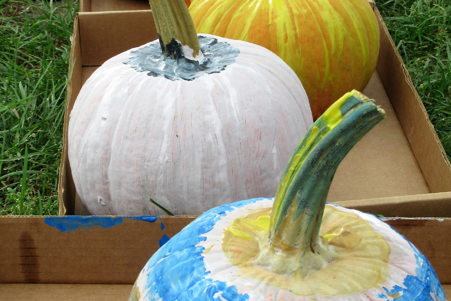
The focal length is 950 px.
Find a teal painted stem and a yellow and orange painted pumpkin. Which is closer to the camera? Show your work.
Teal painted stem: at (318, 170), depth ≈ 59.5 cm
Yellow and orange painted pumpkin: at (293, 13), depth ≈ 89.8 cm
Depths: 59.5 < 89.8
Closer: teal painted stem
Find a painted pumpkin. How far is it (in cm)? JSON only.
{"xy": [182, 116], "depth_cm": 77.0}
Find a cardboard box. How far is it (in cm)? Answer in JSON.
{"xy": [370, 163], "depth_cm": 94.7}
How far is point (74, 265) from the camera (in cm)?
79.7
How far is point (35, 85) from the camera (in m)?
1.091
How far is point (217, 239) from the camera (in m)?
0.642
